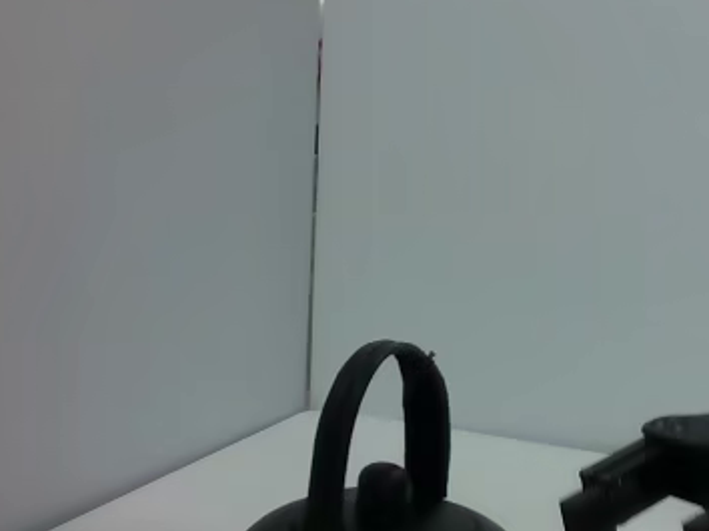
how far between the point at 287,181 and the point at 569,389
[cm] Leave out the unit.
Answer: 26.0
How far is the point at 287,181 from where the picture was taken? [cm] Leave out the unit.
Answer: 90.8
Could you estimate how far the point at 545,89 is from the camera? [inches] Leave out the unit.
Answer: 34.2
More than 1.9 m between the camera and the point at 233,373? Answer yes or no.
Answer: No
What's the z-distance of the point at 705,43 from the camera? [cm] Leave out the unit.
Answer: 82.4
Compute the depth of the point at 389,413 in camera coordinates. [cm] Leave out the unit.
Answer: 95.9
